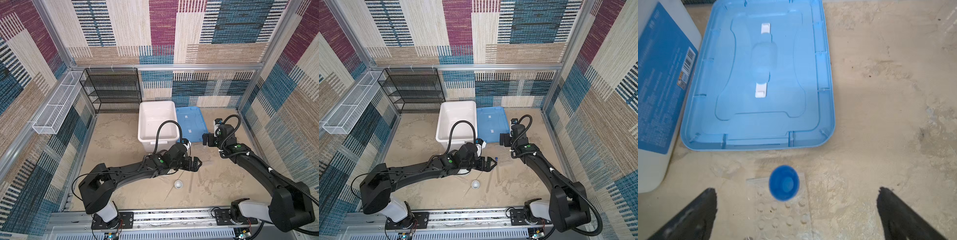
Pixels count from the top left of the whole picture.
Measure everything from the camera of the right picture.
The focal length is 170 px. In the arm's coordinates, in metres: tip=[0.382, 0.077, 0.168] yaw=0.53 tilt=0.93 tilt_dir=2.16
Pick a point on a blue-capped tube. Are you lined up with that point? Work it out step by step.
Blue-capped tube: at (783, 183)
Spot straight below the gripper: (804, 196)
Gap right in the image ≈ -0.028 m
Gap up in the image ≈ 0.016 m
Image right, in the arm's axes = (cos(yaw), sin(yaw)) = (cos(0.53), sin(0.53)) = (0.863, 0.506)
Image up, in the arm's axes = (-sin(yaw), cos(yaw)) = (-0.506, 0.863)
Move = gap right × image right + gap up × image up = -0.028 × (0.863, 0.506) + 0.016 × (-0.506, 0.863) = (-0.032, 0.000) m
Goal = tip + move = (0.382, 0.077) + (-0.032, 0.000) = (0.350, 0.077) m
Distance to move = √((-0.032)² + 0.000²) = 0.032 m
Lined up (within 0.02 m)? 0.032 ≥ 0.02, so no
